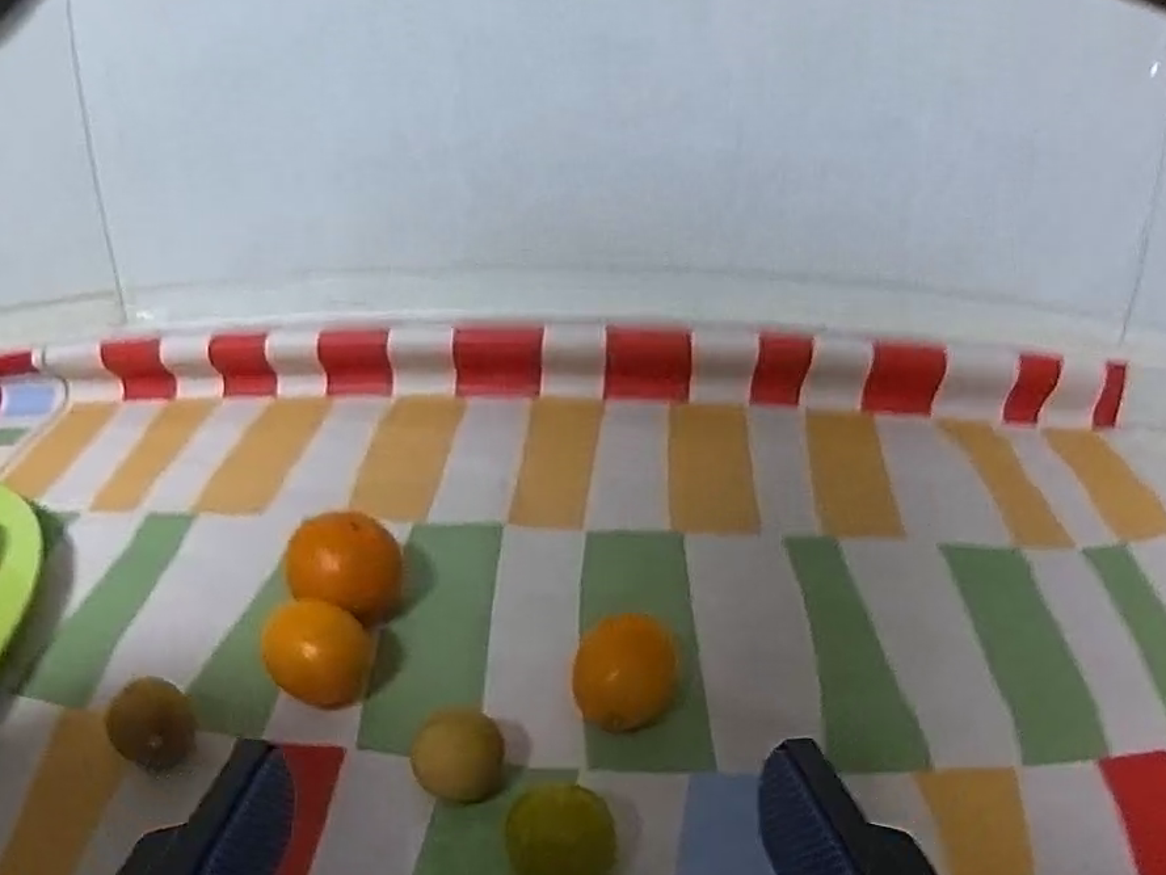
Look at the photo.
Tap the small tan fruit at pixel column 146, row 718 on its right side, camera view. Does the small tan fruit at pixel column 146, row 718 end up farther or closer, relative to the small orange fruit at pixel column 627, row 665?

farther

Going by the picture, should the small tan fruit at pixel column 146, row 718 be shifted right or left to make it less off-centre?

right

